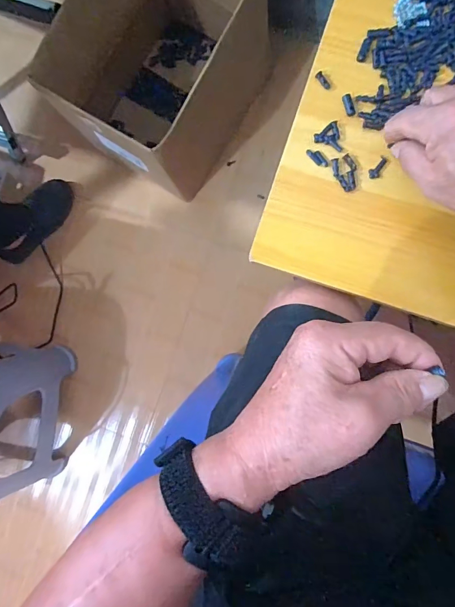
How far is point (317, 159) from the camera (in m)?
0.347
